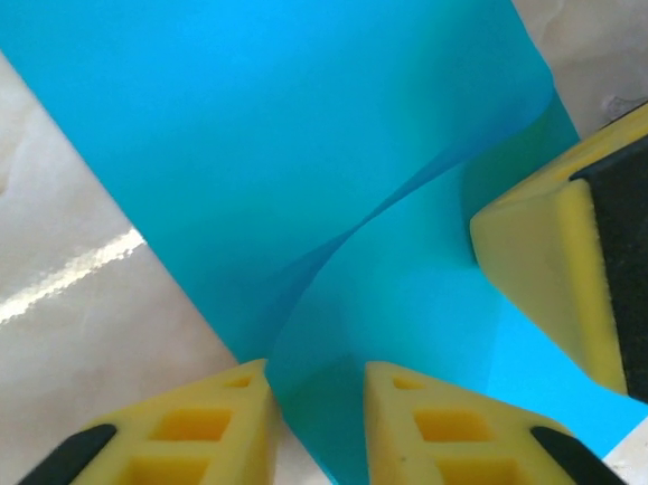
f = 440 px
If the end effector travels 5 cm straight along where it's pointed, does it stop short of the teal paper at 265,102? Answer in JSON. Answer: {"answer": false}
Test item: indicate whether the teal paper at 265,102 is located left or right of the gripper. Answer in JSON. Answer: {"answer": "left"}
